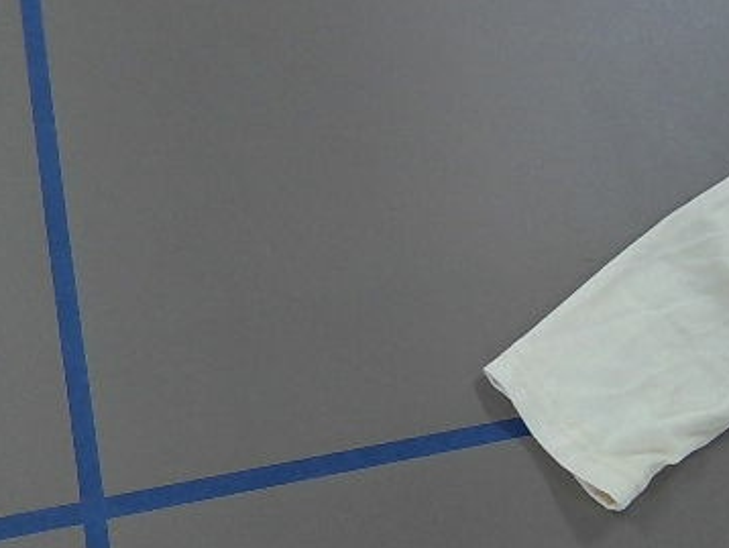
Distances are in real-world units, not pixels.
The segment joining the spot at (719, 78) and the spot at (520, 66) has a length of 4.5 inches.
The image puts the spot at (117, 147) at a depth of 19.2 inches.
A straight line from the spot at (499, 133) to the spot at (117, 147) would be 7.7 inches long.
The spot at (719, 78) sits 20.8 inches from the camera.
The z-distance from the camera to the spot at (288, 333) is 18.1 inches.
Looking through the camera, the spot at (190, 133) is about 19.4 inches away.
